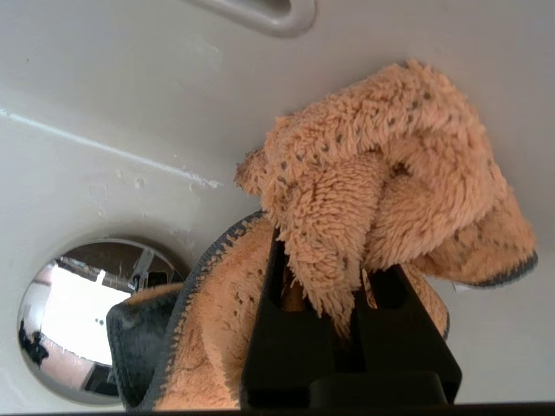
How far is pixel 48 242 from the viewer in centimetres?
17.6

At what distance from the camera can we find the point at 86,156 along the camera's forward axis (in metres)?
0.177

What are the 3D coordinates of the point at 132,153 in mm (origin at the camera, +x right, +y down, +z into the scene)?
(-68, -26, 179)

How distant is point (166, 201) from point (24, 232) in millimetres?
65

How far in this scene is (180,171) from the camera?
18.1 cm

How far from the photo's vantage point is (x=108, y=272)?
0.170 meters

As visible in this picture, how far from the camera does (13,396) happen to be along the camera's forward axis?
175 millimetres

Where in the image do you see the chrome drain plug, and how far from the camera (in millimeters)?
(80,312), 167 millimeters

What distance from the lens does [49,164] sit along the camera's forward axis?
175 millimetres

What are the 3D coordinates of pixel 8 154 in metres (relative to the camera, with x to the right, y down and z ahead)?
(-0.121, -0.024, 0.172)

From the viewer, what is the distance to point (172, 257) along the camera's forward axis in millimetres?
180

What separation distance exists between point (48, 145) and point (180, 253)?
0.077 meters

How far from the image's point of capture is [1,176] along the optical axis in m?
0.173

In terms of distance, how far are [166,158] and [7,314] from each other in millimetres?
101

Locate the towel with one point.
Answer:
(374, 190)

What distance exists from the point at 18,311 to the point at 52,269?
2.6cm
